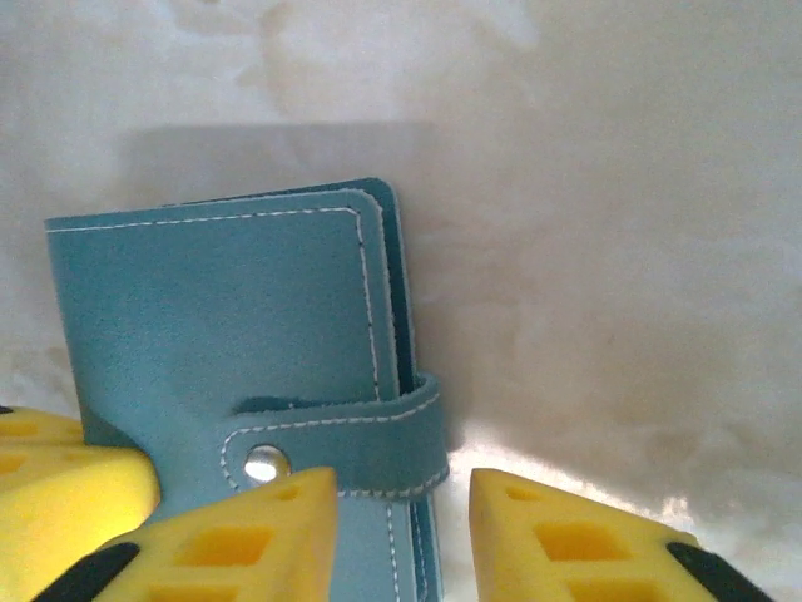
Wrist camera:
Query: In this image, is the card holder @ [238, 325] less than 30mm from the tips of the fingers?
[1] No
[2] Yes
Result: [1]
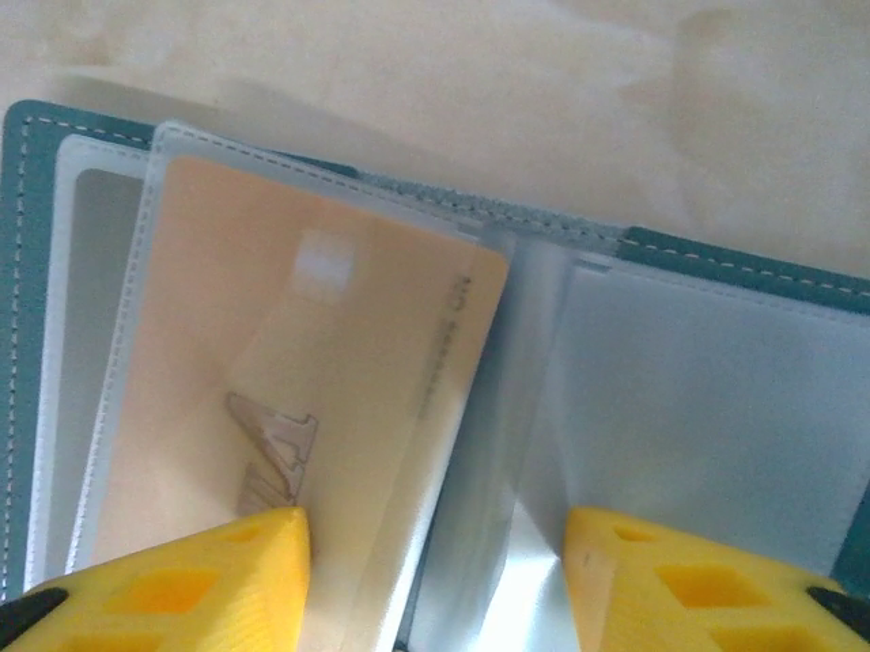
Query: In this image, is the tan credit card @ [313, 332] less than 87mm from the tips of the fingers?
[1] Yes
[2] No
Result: [1]
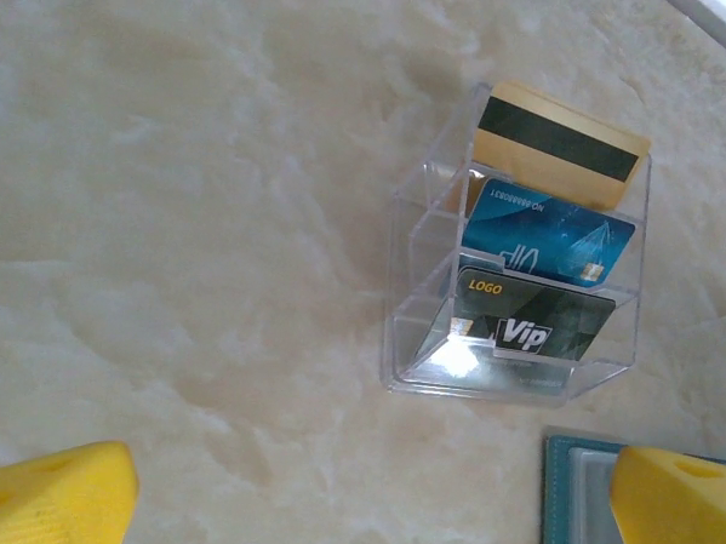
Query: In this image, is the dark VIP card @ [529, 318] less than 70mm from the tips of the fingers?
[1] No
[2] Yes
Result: [1]
